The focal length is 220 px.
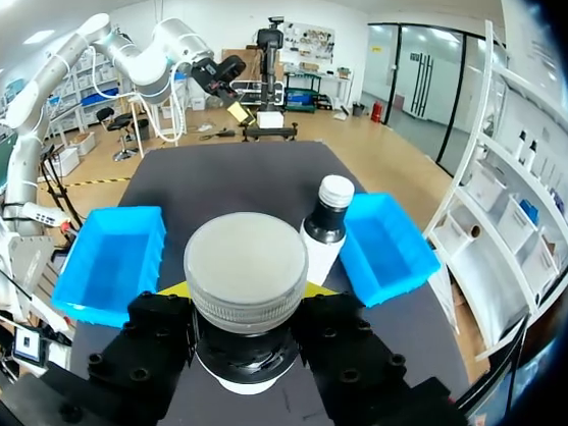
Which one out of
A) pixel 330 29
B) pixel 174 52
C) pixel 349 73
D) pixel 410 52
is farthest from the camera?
pixel 349 73

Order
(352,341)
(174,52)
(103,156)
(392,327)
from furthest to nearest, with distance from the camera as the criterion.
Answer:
(103,156) → (174,52) → (392,327) → (352,341)

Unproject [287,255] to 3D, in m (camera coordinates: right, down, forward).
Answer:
(0.001, 0.015, 0.074)

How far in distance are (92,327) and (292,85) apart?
4.40 m

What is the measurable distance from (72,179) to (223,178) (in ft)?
8.02

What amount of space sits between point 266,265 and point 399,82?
4.59m

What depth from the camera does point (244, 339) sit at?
0.08 m

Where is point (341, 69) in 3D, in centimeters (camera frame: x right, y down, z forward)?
(132.6, -300.7, 376.1)

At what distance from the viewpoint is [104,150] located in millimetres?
2061

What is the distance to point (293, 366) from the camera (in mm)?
251

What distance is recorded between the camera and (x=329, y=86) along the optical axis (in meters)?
3.99

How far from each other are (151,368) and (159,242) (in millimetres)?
356

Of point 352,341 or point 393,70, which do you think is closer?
point 352,341

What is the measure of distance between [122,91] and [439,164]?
220.80 inches

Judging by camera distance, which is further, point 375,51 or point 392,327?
point 375,51

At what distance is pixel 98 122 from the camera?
9.120ft

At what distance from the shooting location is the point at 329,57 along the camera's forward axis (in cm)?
359.3

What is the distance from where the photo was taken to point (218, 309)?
0.204 ft

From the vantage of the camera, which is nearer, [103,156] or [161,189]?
[161,189]

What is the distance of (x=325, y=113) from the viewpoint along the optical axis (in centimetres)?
377.7

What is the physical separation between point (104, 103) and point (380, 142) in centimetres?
495.0

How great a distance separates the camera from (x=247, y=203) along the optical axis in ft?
1.65

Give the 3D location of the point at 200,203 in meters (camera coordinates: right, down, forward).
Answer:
(-0.196, -0.022, 0.481)
